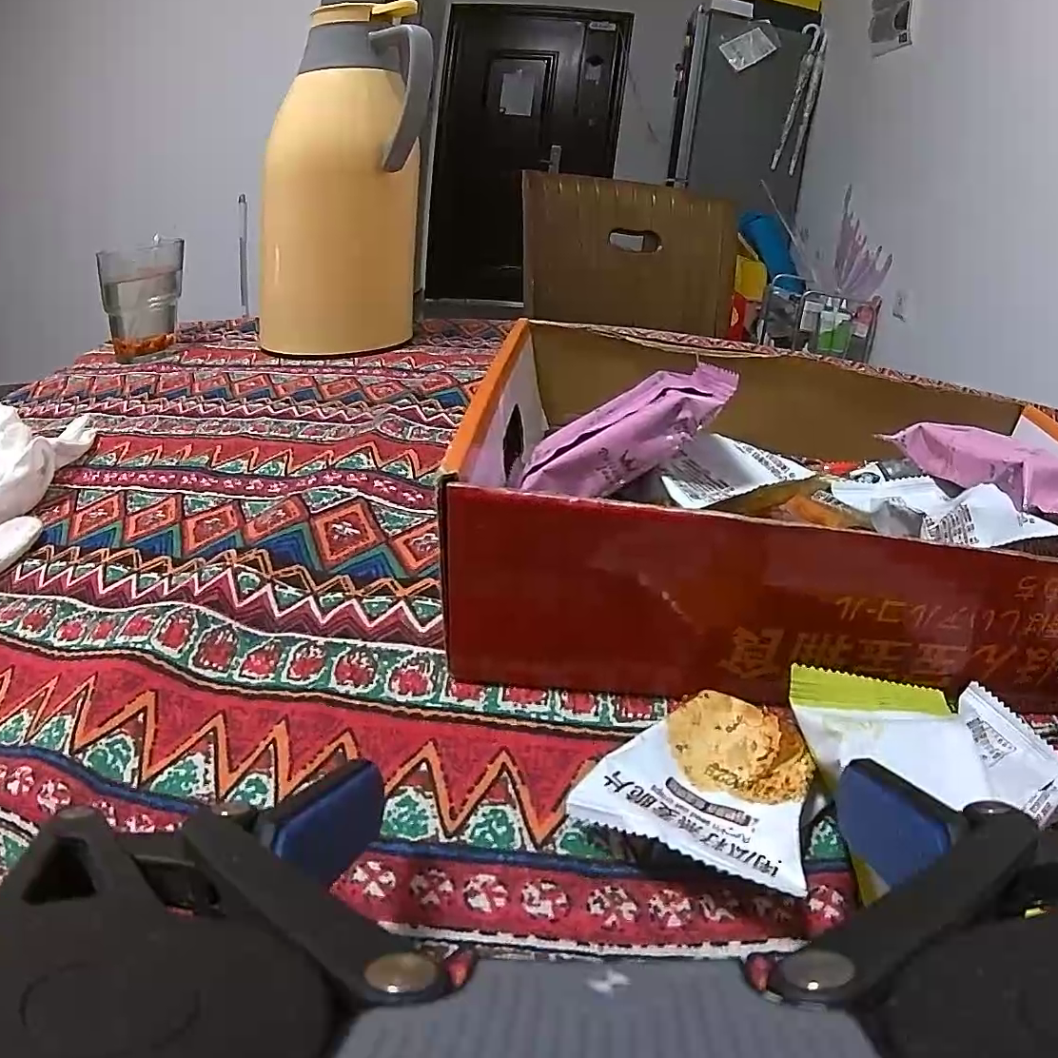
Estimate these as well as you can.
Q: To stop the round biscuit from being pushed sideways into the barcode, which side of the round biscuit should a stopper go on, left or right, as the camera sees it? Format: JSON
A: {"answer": "right"}
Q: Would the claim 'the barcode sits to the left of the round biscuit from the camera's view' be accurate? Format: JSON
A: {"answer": "no"}
